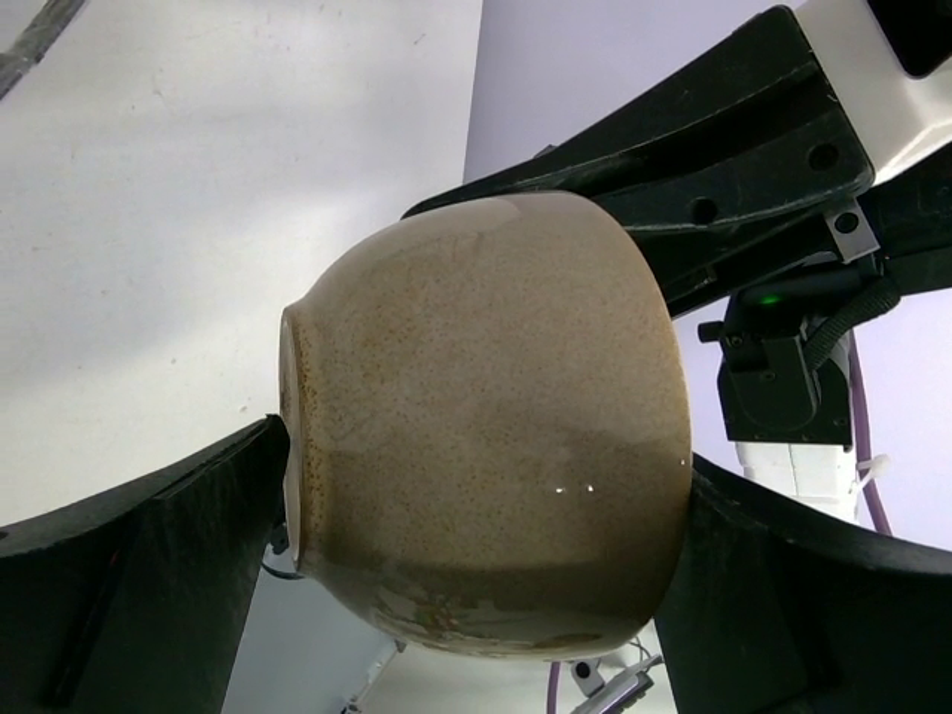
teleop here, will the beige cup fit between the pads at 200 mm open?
Yep.
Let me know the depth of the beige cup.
~100 mm.
